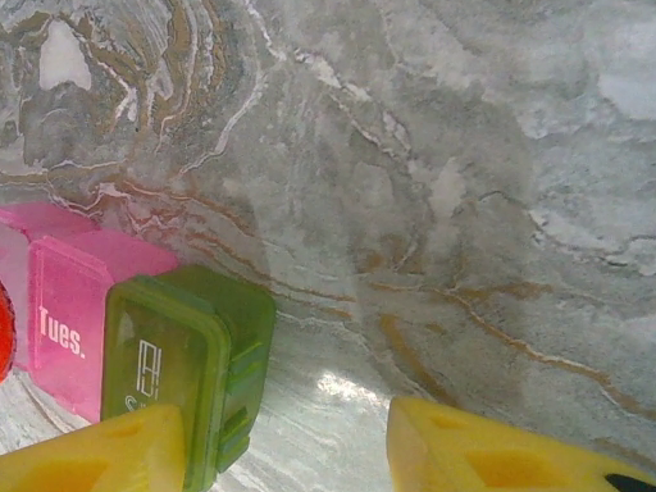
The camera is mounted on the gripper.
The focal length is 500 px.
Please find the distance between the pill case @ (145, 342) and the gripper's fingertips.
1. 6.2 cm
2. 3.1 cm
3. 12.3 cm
2
